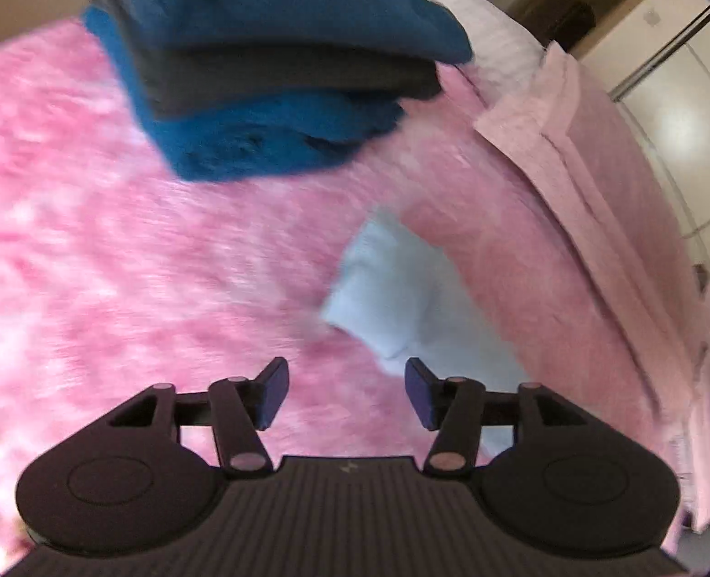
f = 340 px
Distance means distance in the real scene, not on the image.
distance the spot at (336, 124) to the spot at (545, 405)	187mm.
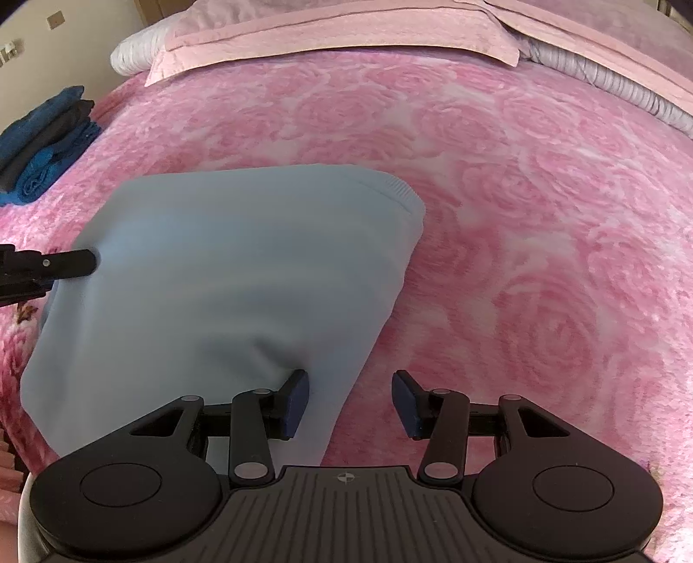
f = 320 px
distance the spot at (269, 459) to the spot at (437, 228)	203mm.
